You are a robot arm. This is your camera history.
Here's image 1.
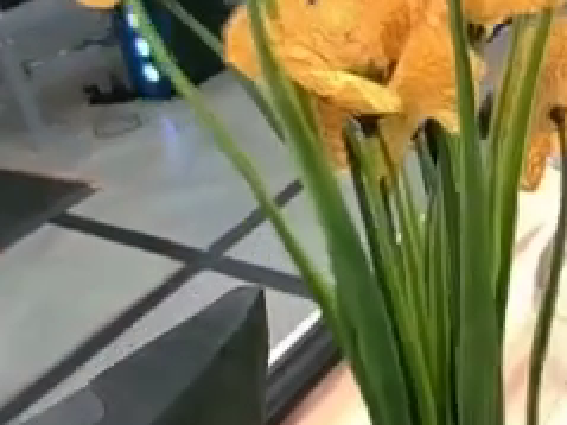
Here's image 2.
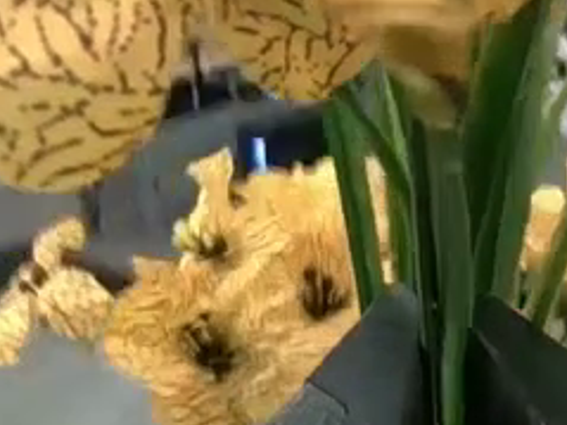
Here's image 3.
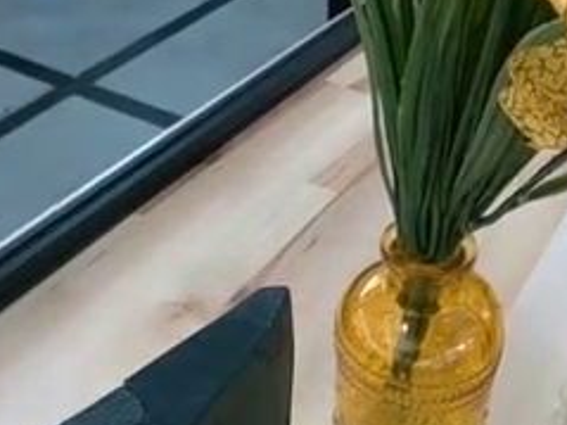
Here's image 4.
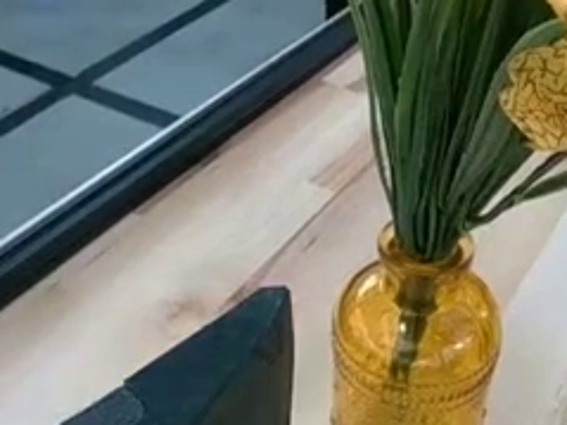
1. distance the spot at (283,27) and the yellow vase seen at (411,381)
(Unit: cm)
247
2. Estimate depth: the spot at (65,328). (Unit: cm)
41
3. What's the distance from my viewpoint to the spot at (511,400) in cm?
36
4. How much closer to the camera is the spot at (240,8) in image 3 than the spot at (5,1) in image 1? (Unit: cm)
58
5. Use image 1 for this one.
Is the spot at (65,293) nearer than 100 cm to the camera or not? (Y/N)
N.
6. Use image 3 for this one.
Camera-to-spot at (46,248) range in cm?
44
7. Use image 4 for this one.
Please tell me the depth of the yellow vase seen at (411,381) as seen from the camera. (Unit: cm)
27
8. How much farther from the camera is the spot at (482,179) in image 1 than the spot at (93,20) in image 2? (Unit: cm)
5
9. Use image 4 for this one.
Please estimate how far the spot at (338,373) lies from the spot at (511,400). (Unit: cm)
11
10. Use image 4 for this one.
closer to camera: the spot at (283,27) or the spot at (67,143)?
spot at (67,143)
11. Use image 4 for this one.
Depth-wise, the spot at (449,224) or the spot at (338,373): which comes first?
spot at (449,224)
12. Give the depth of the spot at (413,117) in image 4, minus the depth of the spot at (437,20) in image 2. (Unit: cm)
13
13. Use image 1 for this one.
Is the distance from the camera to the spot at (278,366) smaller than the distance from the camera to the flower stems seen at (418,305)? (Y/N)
N.
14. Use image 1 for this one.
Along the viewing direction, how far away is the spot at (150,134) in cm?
329
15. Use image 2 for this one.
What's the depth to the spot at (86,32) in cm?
9
